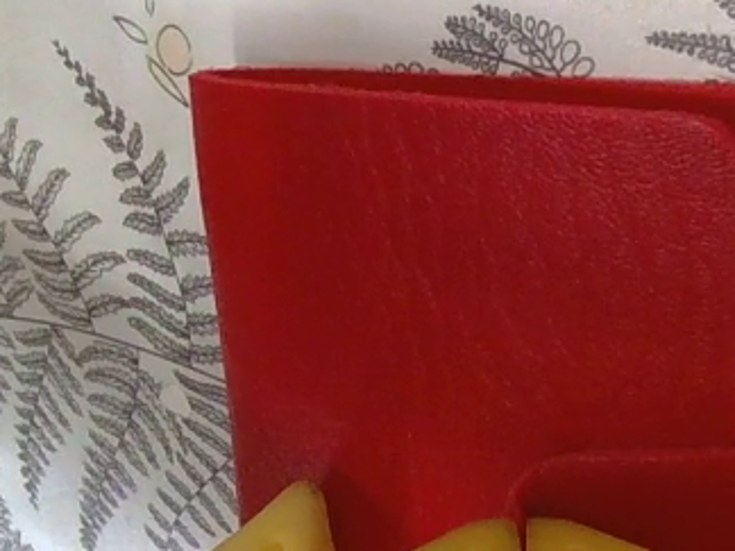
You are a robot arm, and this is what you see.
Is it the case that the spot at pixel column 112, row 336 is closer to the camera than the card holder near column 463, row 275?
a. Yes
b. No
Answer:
b
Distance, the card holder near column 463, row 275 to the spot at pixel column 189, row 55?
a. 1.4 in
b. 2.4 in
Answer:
b
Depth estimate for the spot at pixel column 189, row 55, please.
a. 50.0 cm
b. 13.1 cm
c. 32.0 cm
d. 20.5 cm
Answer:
b
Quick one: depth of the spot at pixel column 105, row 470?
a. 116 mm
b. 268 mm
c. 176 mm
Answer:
c
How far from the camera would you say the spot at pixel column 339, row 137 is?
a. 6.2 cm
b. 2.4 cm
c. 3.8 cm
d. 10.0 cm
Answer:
d
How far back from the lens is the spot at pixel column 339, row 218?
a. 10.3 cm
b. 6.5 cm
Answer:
a
